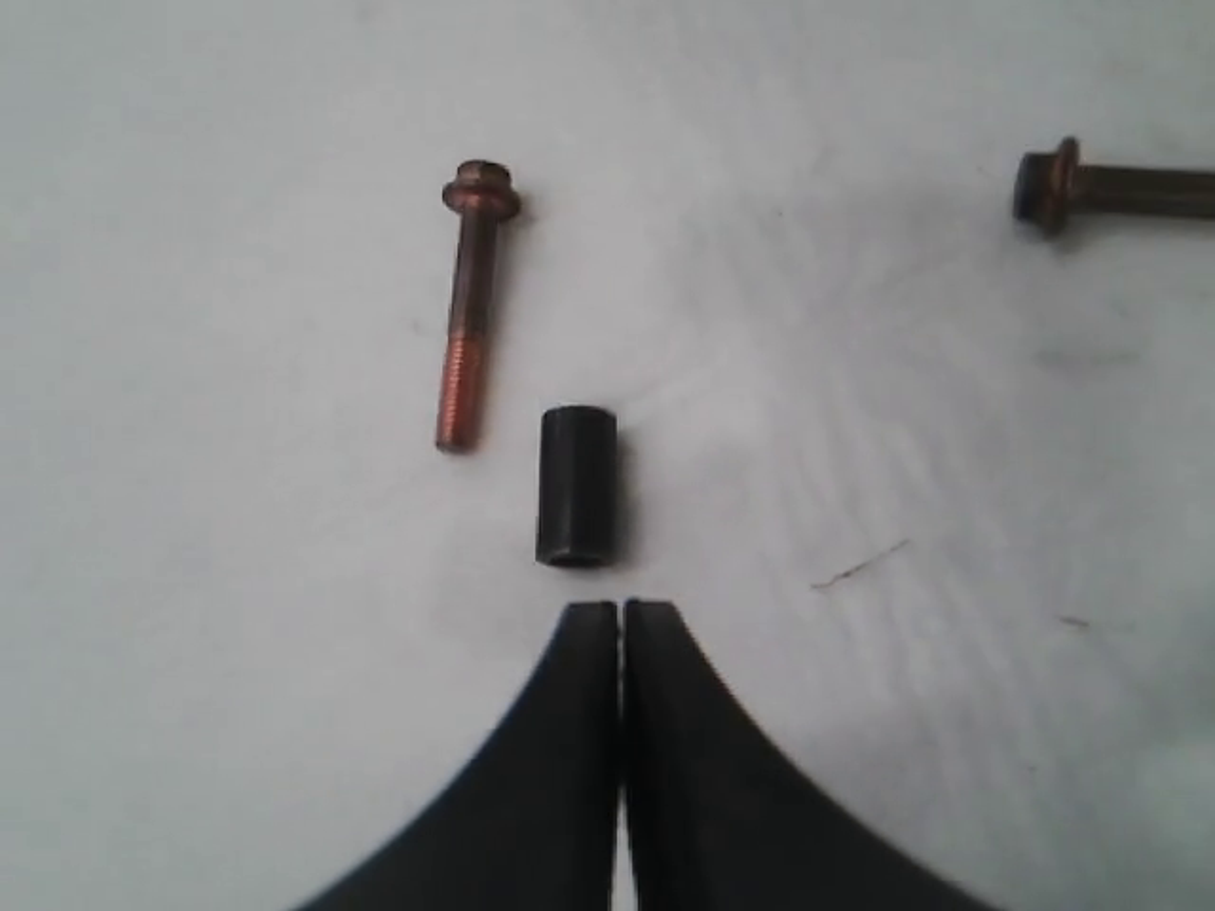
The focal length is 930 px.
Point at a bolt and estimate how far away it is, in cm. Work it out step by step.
Pixel: (483, 198)
Edge pixels: (475, 441), (482, 162)
Apparent span = √((482 − 475)² + (441 − 162)²) = 279 px
Physical span ≈ 7.2 cm
Distance from the camera = focal length × physical span ÷ apparent span = 930 × 7.2 ÷ 279 = 24.0 cm
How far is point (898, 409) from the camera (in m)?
0.209
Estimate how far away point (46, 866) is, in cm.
23.3
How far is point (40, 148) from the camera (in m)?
0.314
